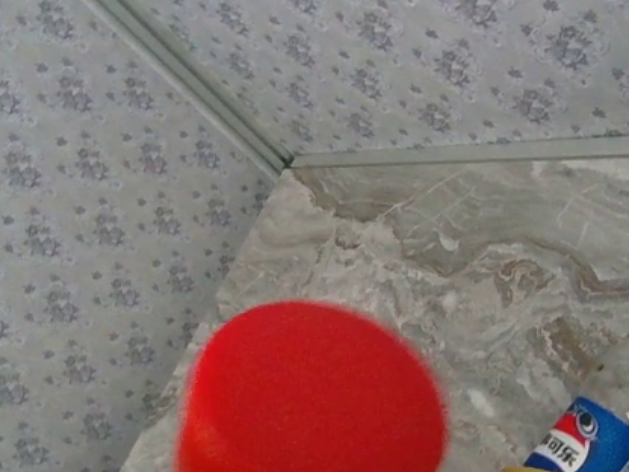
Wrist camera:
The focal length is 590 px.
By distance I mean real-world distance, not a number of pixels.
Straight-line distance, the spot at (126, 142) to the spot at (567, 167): 53.4 centimetres.
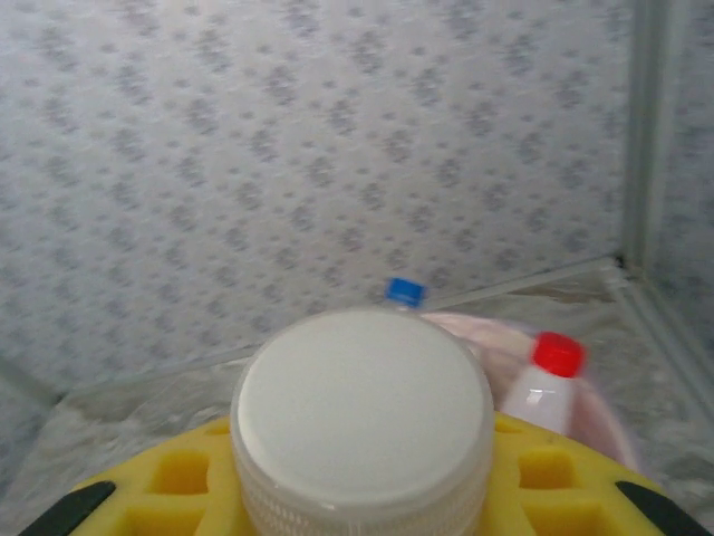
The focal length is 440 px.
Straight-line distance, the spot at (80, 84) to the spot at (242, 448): 63.6 centimetres.
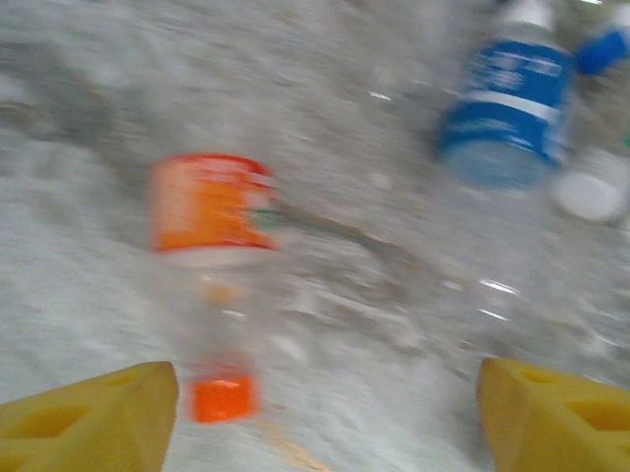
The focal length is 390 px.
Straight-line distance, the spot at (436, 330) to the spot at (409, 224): 6.6 centimetres.
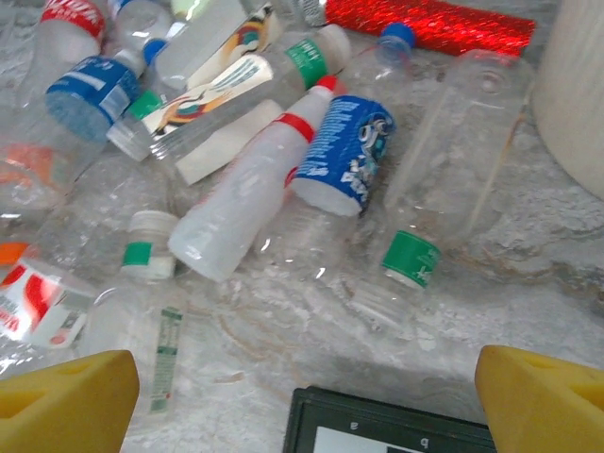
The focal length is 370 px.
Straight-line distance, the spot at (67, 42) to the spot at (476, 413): 53.5 centimetres.
